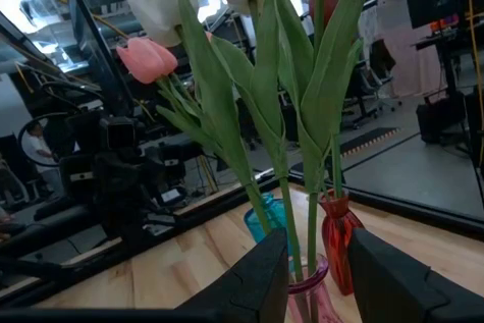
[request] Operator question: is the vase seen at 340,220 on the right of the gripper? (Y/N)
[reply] Y
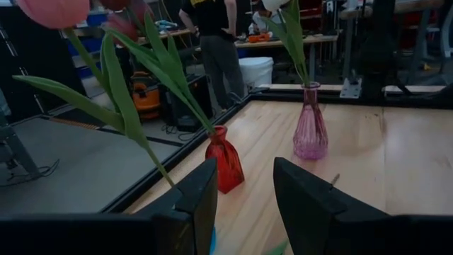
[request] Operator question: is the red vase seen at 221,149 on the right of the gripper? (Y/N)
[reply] N
